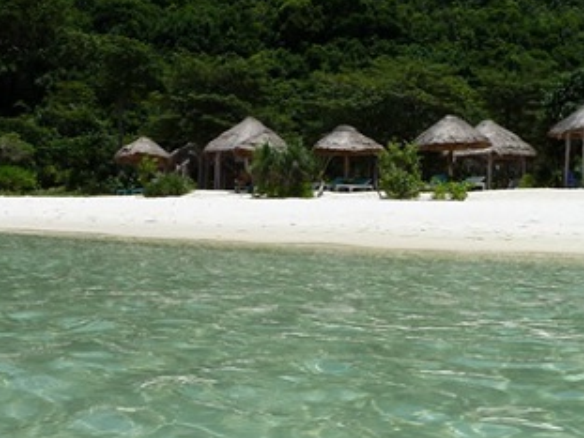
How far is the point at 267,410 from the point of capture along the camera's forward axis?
12.6 ft

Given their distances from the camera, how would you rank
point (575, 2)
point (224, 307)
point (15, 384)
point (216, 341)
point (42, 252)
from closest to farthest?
point (15, 384) → point (216, 341) → point (224, 307) → point (42, 252) → point (575, 2)

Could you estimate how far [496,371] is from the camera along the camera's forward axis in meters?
4.69

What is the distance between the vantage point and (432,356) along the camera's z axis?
16.7 feet

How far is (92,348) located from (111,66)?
127ft

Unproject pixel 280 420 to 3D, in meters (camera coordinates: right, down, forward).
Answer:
(-0.05, 0.93, 3.68)

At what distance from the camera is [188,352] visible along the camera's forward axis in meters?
5.13

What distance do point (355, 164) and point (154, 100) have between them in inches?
436

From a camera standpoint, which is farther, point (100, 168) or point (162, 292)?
point (100, 168)

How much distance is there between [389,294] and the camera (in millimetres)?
8018

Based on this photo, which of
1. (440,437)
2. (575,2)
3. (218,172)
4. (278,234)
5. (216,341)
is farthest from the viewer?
(575,2)

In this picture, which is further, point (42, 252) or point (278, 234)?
point (278, 234)

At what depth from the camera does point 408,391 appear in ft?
13.8

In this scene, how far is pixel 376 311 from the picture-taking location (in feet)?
22.7

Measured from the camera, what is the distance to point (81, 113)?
44550 mm

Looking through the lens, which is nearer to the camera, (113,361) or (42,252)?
(113,361)

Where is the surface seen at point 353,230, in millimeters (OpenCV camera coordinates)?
(1204, 230, 15815)

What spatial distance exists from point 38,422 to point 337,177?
29.8 meters

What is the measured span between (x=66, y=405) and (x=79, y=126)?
42.4m

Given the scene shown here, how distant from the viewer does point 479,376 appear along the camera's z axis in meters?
4.54

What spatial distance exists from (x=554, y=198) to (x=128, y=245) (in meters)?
11.3

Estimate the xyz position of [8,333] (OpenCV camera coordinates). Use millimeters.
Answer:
(-2008, 811, 5650)

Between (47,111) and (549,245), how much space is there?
39.3m
